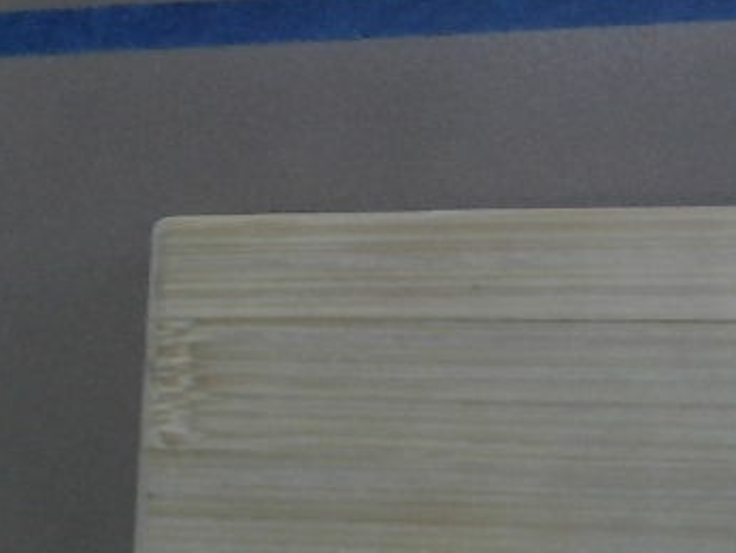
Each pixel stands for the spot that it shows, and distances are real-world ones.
Query: distance point column 400, row 364 and point column 213, row 360
No need to be exact. Don't use digits.
Result: Thirty-three millimetres.
Query: Camera distance of point column 213, row 360? No need to be exact. Don't use digits.
Result: One hundred seventy-four millimetres.
Query: Tell me which of point column 311, row 394 and point column 428, row 147 is more distant from the lens.
Result: Point column 428, row 147.
Query: what is distance of point column 222, row 313 to the camera
No need to be exact. Don't use digits.
Result: One hundred seventy-five millimetres.
